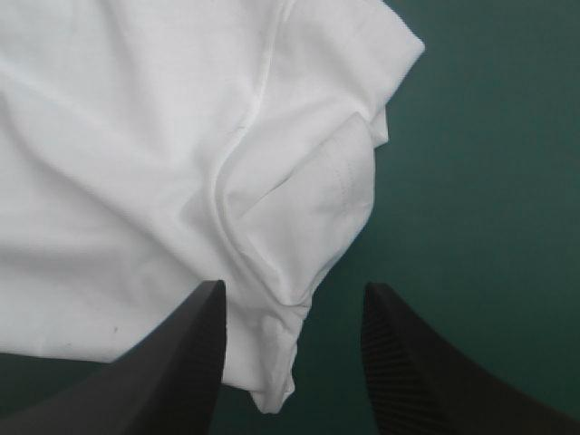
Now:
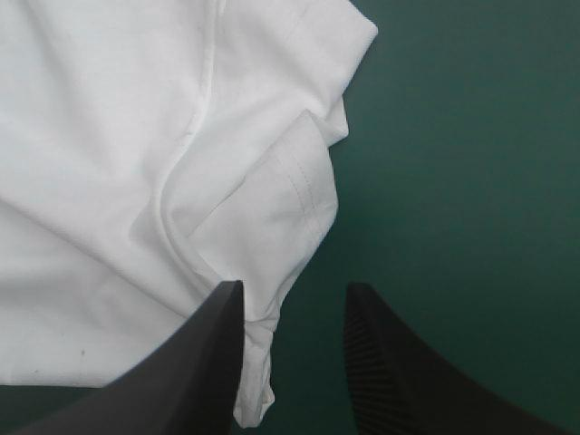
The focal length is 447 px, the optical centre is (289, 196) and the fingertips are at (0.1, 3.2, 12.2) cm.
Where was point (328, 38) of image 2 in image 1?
[379, 50]
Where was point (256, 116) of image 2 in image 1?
[306, 116]
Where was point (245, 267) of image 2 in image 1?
[286, 253]
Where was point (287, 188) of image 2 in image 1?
[334, 182]
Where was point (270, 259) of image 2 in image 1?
[311, 247]
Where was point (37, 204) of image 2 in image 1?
[94, 182]
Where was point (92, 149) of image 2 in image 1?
[150, 135]
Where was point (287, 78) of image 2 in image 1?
[339, 84]
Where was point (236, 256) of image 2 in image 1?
[280, 242]
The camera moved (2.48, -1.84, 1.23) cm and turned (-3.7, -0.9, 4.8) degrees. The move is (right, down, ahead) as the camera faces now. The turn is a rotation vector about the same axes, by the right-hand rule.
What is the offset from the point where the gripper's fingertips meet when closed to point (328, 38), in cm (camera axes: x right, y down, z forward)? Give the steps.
In image 1: (379, 50)
Lens distortion: small
With the camera's turn undone = (379, 50) rotated by (3.7, 0.9, -4.8) degrees = (374, 9)
Disparity in x = 374 − 328 = 46 px
Pixels from centre = 374 − 289 = 85 px
Depth = (focal length × move right − pixels from centre × move ahead) / disparity = (447 × 2.48 − 85 × 1.23) / 46 = (1108.56 − 104.55) / 46 = 1004.01 / 46 = 21.8 cm
Right of the camera = (x − centre x) × depth / focal length = (328 − 289) × 21.8 / 447 = 1.9 cm
Down from the camera = (y − centre y) × depth / focal length = (38 − 196) × 21.8 / 447 = -7.7 cm
From the fingertips = (right, down, depth) − fingertips = (1.9, -7.7, 21.8) − (0.1, 3.2, 12.2) = (1.8, -10.9, 9.6) cm
Would the fingertips close on that exact spot? no
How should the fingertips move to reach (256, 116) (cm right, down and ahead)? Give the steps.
In image 1: (306, 116)
Lens distortion: small
With the camera's turn undone = (306, 116) rotated by (3.7, 0.9, -4.8) degrees = (305, 84)
Disparity in x = 305 − 256 = 49 px
Pixels from centre = 305 − 289 = 16 px
Depth = (focal length × move right − pixels from centre × move ahead) / disparity = (447 × 2.48 − 16 × 1.23) / 49 = (1108.56 − 19.68) / 49 = 1088.88 / 49 = 22.2 cm
Right of the camera = (x − centre x) × depth / focal length = (256 − 289) × 22.2 / 447 = -1.6 cm
Down from the camera = (y − centre y) × depth / focal length = (116 − 196) × 22.2 / 447 = -4.0 cm
From the fingertips = (right, down, depth) − fingertips = (-1.6, -4.0, 22.2) − (0.1, 3.2, 12.2) = (-1.7, -7.2, 10.0) cm
Would the fingertips close on that exact spot? no
